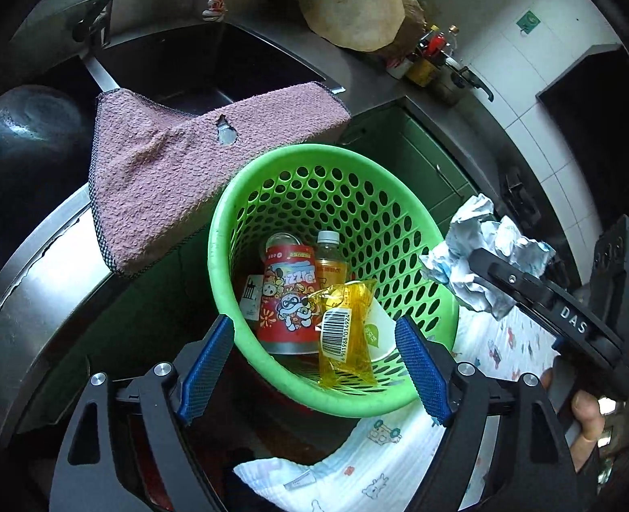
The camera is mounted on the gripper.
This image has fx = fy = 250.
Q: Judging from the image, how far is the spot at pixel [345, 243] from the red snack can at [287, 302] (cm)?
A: 16.8
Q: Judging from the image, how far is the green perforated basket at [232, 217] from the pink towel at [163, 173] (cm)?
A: 8.8
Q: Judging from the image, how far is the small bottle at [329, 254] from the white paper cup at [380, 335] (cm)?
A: 12.7
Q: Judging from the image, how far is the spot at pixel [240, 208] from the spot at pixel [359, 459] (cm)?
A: 26.5
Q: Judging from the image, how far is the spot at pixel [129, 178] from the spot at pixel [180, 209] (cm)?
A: 6.3
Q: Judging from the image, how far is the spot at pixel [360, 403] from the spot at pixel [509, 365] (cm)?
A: 33.2
